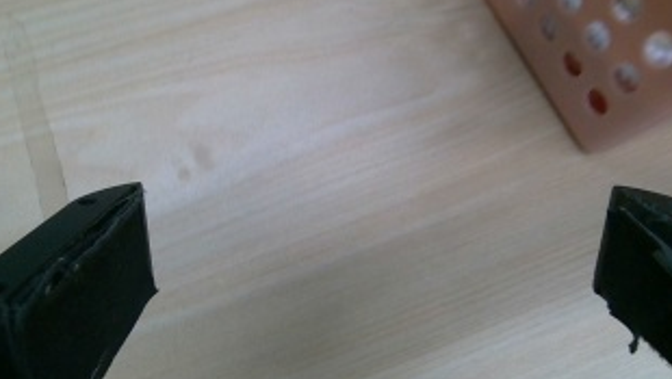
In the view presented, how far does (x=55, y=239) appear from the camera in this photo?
0.230ft

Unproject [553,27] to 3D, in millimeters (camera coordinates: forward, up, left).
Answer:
(156, 54, -73)

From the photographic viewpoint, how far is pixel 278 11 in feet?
0.601

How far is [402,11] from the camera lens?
7.30 inches

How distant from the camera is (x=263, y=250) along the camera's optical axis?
0.518 ft

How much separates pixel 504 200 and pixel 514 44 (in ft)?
0.210

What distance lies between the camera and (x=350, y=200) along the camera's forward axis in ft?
0.537

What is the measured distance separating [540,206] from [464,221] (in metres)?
0.028

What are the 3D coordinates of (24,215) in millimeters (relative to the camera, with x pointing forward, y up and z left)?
(157, -9, 106)

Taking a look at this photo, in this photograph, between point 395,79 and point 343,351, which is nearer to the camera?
point 343,351

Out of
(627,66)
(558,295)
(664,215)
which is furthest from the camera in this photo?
(558,295)

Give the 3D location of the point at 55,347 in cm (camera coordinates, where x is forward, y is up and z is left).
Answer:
(6.3, -2.1, 3.8)

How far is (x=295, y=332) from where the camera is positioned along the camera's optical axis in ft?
0.496

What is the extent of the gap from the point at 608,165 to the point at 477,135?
0.158 feet

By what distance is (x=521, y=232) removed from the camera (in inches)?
6.41

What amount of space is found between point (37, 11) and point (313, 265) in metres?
0.146

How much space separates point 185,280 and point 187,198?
0.092 ft

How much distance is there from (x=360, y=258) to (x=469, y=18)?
105 mm

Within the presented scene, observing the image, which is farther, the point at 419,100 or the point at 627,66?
the point at 419,100

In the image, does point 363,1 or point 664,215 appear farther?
point 363,1

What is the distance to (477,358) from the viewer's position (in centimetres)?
15.1

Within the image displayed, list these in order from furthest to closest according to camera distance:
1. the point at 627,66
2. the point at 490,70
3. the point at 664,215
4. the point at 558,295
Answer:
the point at 490,70 → the point at 558,295 → the point at 627,66 → the point at 664,215

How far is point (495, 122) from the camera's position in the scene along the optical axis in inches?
6.84
